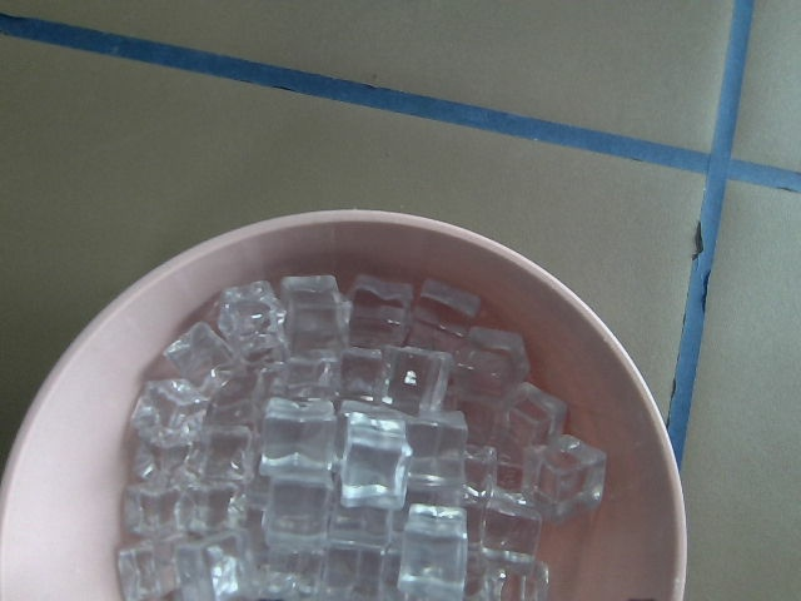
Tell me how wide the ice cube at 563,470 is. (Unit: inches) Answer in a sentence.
My estimate is 1.1 inches.
